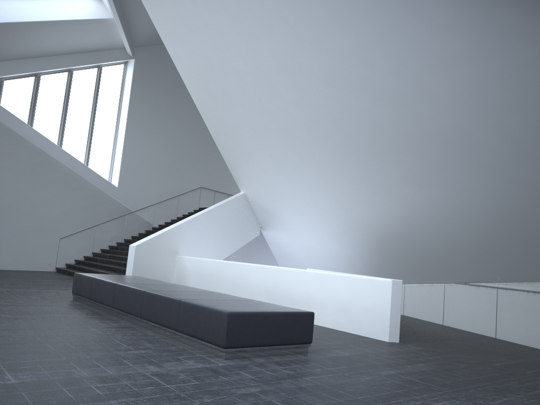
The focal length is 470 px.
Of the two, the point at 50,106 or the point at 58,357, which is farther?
the point at 50,106

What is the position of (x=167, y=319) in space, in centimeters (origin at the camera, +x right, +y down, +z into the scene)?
(-146, 168, 668)

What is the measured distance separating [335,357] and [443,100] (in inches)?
180

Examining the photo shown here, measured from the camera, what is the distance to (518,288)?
9.85 meters

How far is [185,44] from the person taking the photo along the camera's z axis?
1302cm

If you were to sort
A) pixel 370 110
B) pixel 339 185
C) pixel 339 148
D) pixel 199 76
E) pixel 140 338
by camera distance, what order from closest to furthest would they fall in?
pixel 140 338
pixel 370 110
pixel 339 148
pixel 339 185
pixel 199 76

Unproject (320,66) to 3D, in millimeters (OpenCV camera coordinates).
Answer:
(1029, -2774, 9552)

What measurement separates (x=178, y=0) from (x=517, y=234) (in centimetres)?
941

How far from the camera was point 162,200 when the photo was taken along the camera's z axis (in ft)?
73.6

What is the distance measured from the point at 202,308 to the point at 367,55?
17.5 ft

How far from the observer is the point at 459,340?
935 centimetres

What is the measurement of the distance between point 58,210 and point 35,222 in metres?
1.00

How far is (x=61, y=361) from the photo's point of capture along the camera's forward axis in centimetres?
481

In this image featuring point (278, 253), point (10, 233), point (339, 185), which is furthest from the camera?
point (278, 253)

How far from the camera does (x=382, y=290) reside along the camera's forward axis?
844cm

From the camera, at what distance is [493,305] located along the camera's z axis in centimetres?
1045

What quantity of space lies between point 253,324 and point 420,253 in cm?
730

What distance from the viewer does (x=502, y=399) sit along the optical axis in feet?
16.3

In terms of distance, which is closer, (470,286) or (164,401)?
(164,401)

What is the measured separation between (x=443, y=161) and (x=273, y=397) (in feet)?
20.5

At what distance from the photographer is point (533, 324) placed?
939cm

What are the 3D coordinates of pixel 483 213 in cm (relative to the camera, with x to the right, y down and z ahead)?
(417, 22, 915)

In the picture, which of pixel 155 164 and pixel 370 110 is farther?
pixel 155 164
